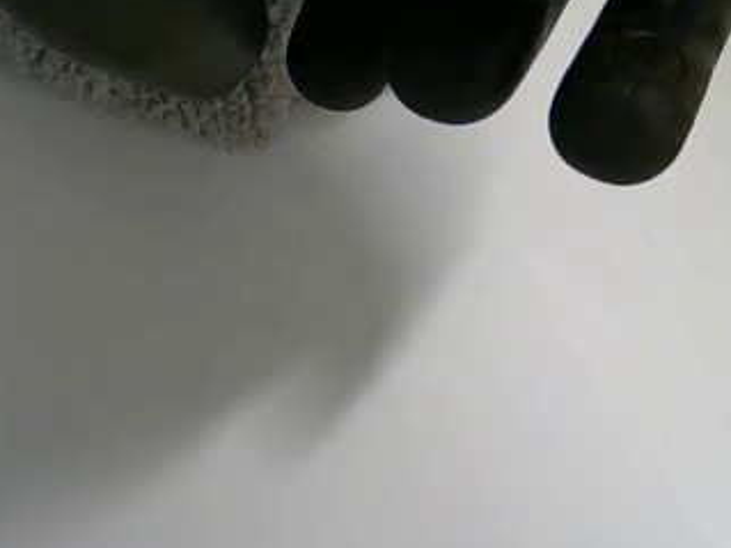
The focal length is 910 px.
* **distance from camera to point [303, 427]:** 5.7 in
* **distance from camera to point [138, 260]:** 5.4 in
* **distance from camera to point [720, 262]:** 11.5 in
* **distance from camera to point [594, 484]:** 7.5 in
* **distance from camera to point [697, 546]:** 8.0 in
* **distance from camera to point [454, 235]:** 7.8 in
